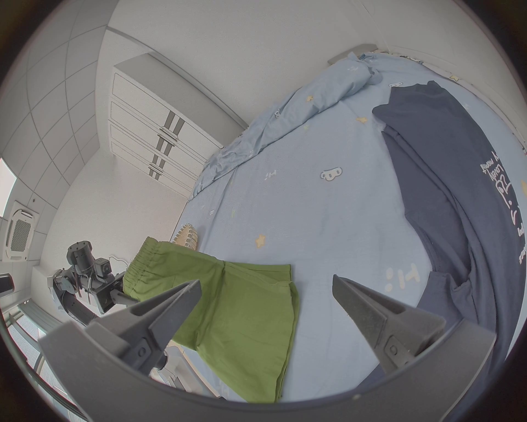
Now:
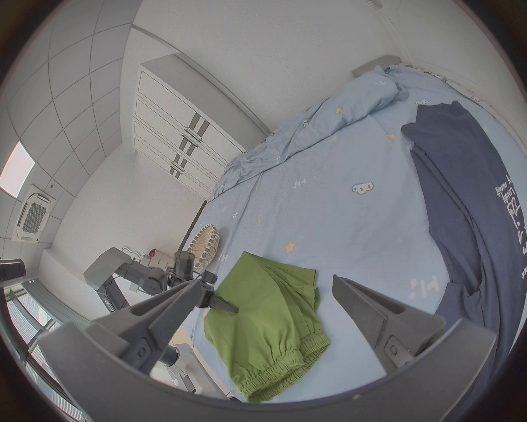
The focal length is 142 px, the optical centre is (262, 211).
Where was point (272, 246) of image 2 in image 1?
[244, 241]
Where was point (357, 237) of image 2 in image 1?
[326, 226]
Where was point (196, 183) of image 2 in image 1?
[176, 183]
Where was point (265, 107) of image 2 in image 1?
[241, 101]
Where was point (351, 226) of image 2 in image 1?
[320, 214]
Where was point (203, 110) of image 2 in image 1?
[177, 107]
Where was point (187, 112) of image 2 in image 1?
[161, 111]
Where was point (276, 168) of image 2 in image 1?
[250, 161]
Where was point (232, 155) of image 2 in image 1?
[209, 151]
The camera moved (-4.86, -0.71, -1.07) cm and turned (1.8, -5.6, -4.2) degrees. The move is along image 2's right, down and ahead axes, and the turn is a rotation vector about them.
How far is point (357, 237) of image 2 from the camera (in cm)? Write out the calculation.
In image 1: (326, 226)
Lens distortion: too large to triangulate
Depth ≈ 25.5 cm
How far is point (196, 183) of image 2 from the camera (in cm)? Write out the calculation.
In image 1: (176, 183)
Lens distortion: too large to triangulate
Depth ≈ 226.8 cm
